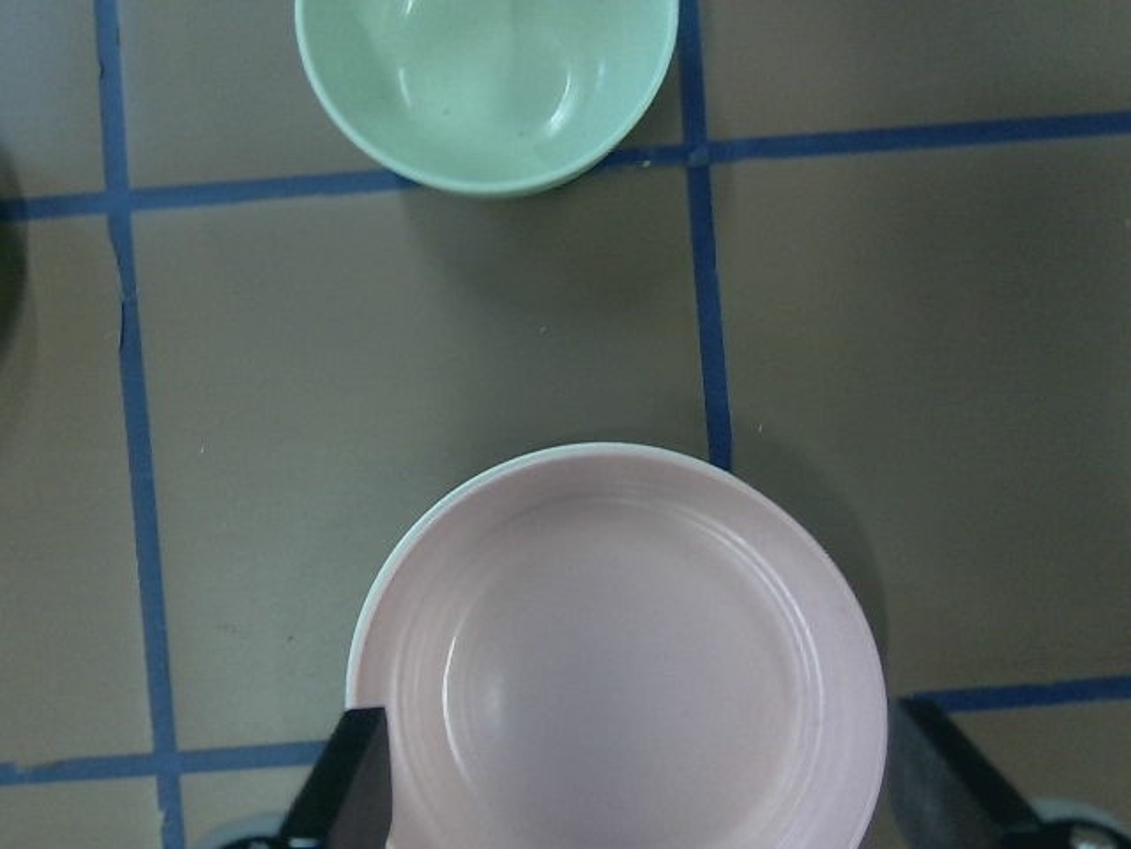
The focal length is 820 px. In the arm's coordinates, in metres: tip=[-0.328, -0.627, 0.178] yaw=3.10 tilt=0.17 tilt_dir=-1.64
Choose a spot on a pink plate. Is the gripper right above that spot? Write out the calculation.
Pink plate: at (610, 653)
Going straight down, the gripper lands at: (603, 592)
Gap right in the image: about 0.003 m
Gap up in the image: about -0.025 m
Image right, in the arm's axes = (cos(yaw), sin(yaw)) = (cos(3.10), sin(3.10)) = (-0.999, 0.042)
Image up, in the arm's axes = (-sin(yaw), cos(yaw)) = (-0.042, -0.999)
Move = gap right * image right + gap up * image up = 0.003 * (-0.999, 0.042) + (-0.025) * (-0.042, -0.999) = (-0.002, 0.025) m
Target = tip + move = (-0.328, -0.627) + (-0.002, 0.025) = (-0.330, -0.602) m
Distance to move = sqrt((-0.002)^2 + 0.025^2) = 0.025 m
Lined up (within 0.02 m)? 0.025 >= 0.02, so no
